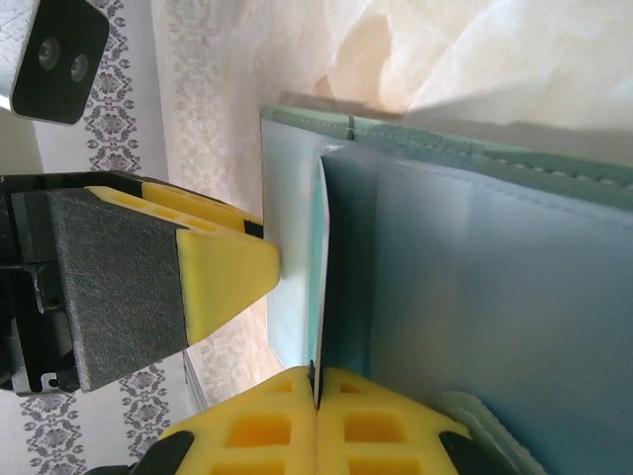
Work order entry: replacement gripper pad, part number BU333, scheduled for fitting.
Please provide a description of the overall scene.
Yellow gripper fingers close around a thin upright flap of a pale blue-green, folder-like item with stitched edges. The item rests on a glossy beige, marble-patterned surface. Another black and yellow gripper is visible at the left, in front of a pale background with ornate grey patterned bands.

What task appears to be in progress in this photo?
Gripping part of a folder-like item

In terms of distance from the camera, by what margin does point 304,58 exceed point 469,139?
2.3 in.

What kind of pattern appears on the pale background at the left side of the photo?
Ornate grey damask-like motifs

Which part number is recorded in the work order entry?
BU333

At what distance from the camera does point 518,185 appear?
2.4 in.

